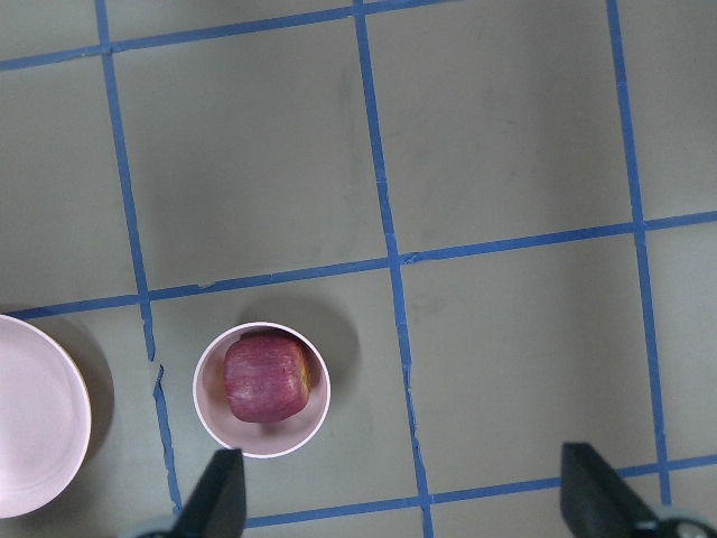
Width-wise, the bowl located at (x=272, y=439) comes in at 12 centimeters.
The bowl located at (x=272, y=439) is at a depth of 49 centimeters.
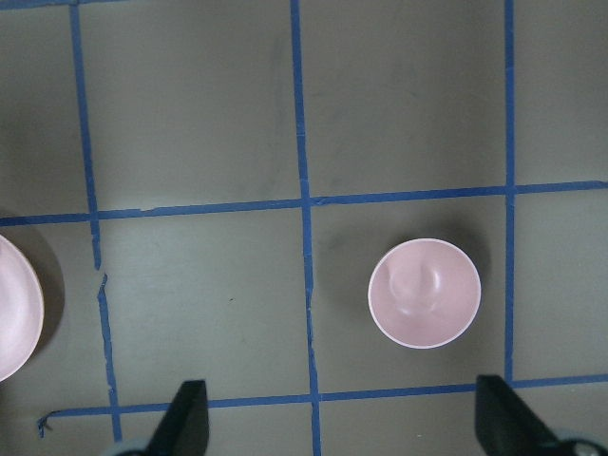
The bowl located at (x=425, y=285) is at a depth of 52 centimeters.
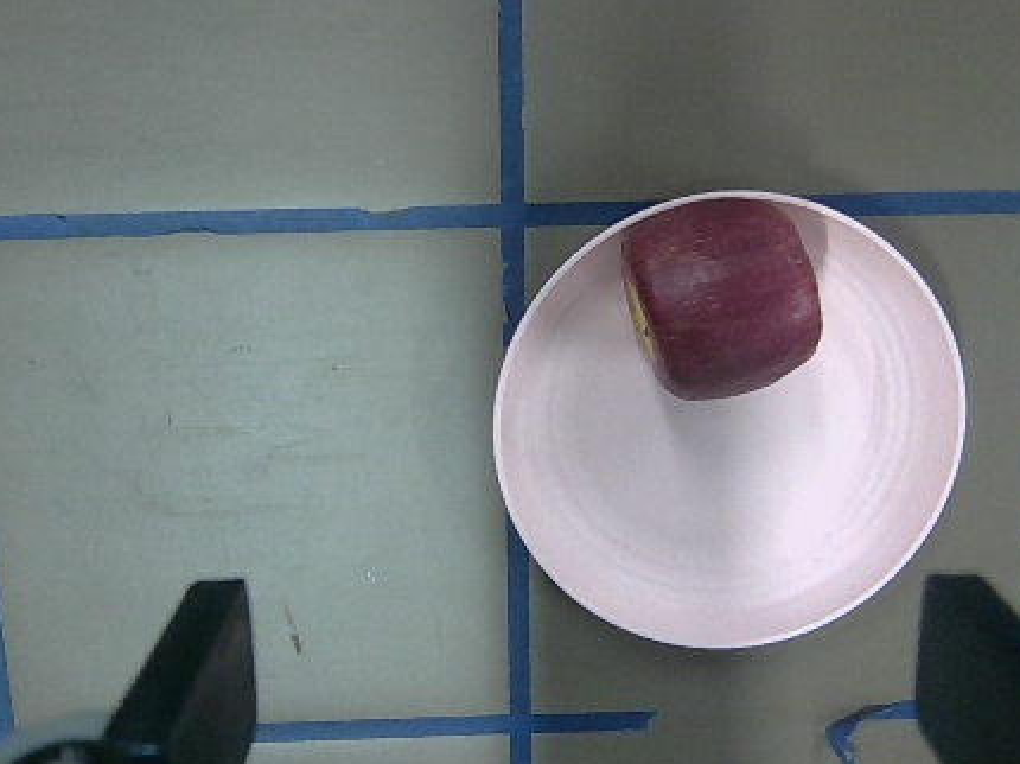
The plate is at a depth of 50 centimeters.
